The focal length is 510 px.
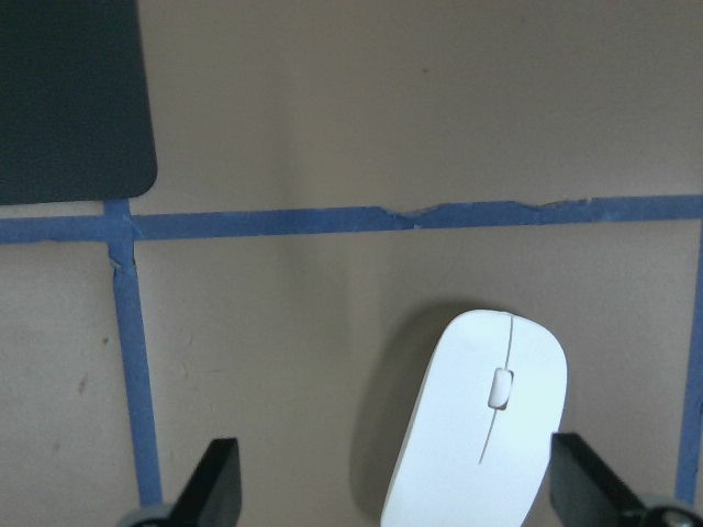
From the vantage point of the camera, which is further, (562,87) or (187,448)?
(187,448)

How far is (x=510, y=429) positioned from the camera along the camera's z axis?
0.641 feet

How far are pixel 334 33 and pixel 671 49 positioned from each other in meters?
0.129

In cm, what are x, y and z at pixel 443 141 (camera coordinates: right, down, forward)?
(3.3, -4.6, 19.6)

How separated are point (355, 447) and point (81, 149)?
0.162 metres

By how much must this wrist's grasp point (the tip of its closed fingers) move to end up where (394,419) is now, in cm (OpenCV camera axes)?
(0.5, 0.8, 5.7)

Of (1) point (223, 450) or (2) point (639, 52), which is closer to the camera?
(1) point (223, 450)

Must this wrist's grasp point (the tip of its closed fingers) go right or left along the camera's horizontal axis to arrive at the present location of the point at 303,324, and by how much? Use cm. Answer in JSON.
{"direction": "left", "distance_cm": 3.3}

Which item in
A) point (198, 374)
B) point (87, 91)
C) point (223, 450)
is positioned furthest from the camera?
point (198, 374)

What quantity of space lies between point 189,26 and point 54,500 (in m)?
0.204

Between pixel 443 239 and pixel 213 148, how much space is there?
3.78 inches

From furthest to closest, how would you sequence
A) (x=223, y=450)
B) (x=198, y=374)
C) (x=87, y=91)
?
(x=198, y=374) > (x=87, y=91) > (x=223, y=450)

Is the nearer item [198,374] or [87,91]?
[87,91]

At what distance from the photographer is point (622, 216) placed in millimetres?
205

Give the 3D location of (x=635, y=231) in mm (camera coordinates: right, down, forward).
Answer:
(113, -12, 206)

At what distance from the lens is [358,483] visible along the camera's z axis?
0.222 metres

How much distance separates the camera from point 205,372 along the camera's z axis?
209 millimetres

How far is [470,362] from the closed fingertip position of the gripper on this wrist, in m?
0.052

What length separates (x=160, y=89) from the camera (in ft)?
0.618

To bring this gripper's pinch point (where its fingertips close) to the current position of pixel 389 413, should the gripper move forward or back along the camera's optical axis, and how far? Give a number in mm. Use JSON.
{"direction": "forward", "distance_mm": 57}

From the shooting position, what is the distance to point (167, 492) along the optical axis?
0.219 m

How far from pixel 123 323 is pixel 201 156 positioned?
0.075m

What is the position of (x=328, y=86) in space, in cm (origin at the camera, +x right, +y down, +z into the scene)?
(-1.1, -6.5, 19.1)

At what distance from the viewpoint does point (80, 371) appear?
207mm

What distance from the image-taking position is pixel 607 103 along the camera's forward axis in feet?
0.644

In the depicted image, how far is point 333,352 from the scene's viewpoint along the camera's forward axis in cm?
21.0
